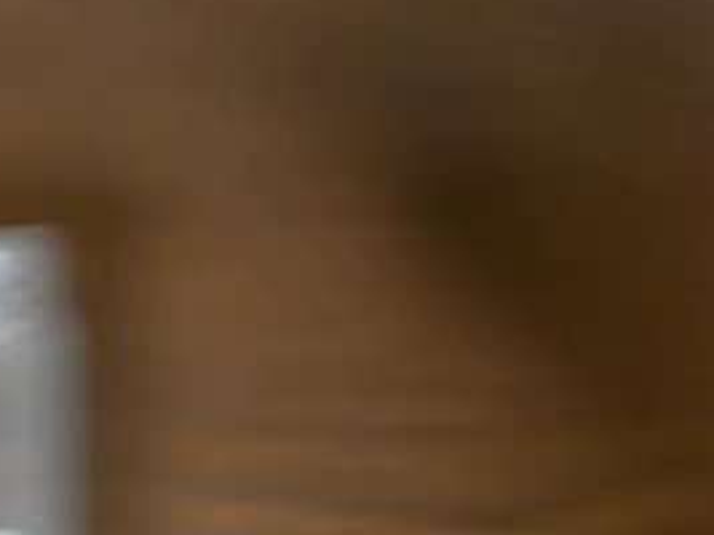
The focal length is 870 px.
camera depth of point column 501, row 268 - 366 millimeters
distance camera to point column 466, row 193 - 374 millimeters
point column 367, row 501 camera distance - 334 millimeters
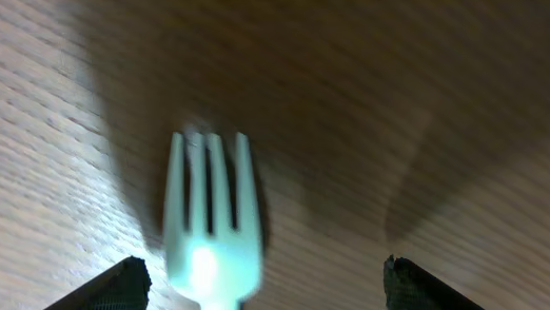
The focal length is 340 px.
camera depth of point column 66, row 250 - 101 millimeters
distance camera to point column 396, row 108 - 82 millimeters
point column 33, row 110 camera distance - 78 millimeters
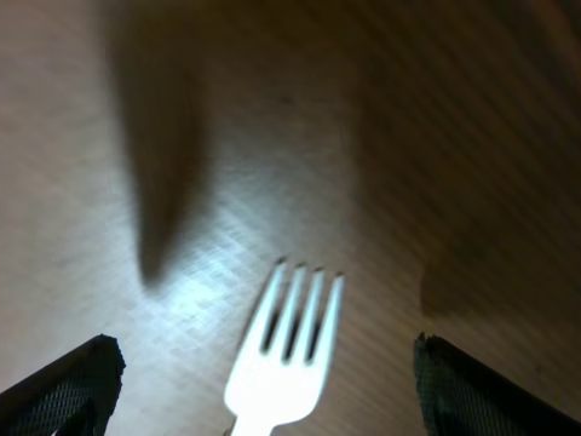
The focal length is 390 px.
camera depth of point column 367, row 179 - 93 millimeters
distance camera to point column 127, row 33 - 77 millimeters
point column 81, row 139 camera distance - 87 millimeters
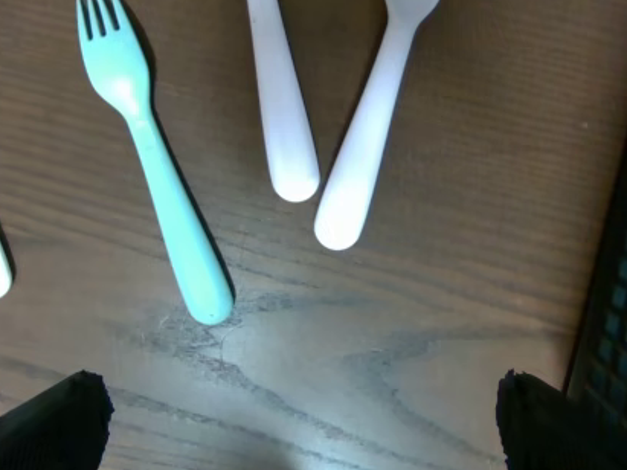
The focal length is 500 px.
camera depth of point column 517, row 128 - 230 millimeters
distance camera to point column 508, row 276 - 242 millimeters
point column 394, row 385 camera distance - 250 millimeters
